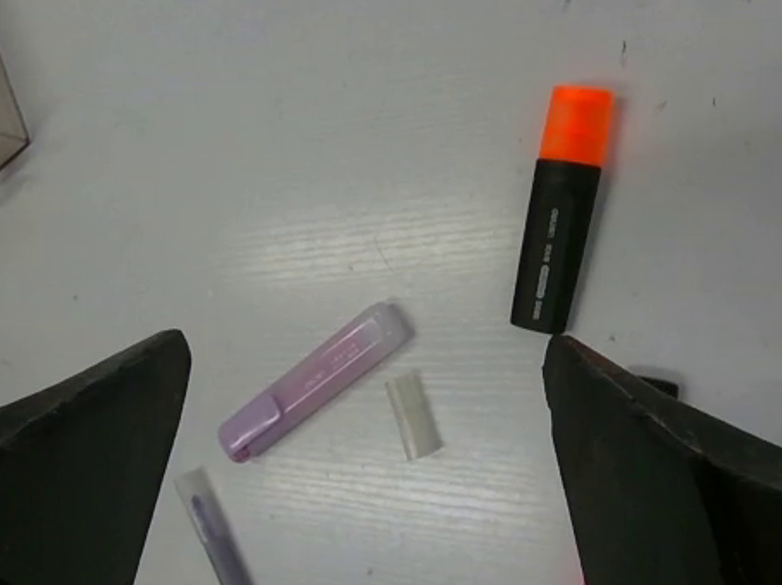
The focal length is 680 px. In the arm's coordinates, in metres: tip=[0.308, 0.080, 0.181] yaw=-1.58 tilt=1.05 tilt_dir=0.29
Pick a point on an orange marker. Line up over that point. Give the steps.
Orange marker: at (577, 123)
Where the gripper would land: (553, 341)
Error right in the image: about 0.017 m
Error up in the image: about 0.091 m
Image right, in the arm's axes = (cos(yaw), sin(yaw)) = (cos(-1.58), sin(-1.58)) = (-0.009, -1.000)
Image up, in the arm's axes = (-sin(yaw), cos(yaw)) = (1.000, -0.009)
Move = error right * image right + error up * image up = 0.017 * (-0.009, -1.000) + 0.091 * (1.000, -0.009) = (0.091, -0.018) m
New position = tip + move = (0.308, 0.080) + (0.091, -0.018) = (0.399, 0.062) m
Distance to move = sqrt(0.091^2 + (-0.018)^2) = 0.093 m
Lined up before the move (within 0.02 m)? 0.093 >= 0.02, so no
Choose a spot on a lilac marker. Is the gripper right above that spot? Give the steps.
Lilac marker: at (379, 329)
Where the gripper would land: (553, 341)
Error right in the image: about -0.081 m
Error up in the image: about 0.005 m
Image right, in the arm's axes = (cos(yaw), sin(yaw)) = (cos(-1.58), sin(-1.58)) = (-0.009, -1.000)
Image up, in the arm's axes = (-sin(yaw), cos(yaw)) = (1.000, -0.009)
Move = error right * image right + error up * image up = -0.081 * (-0.009, -1.000) + 0.005 * (1.000, -0.009) = (0.006, 0.081) m
New position = tip + move = (0.308, 0.080) + (0.006, 0.081) = (0.314, 0.161) m
Distance to move = sqrt(0.006^2 + 0.081^2) = 0.081 m
Lined up (within 0.02 m)? 0.081 >= 0.02, so no
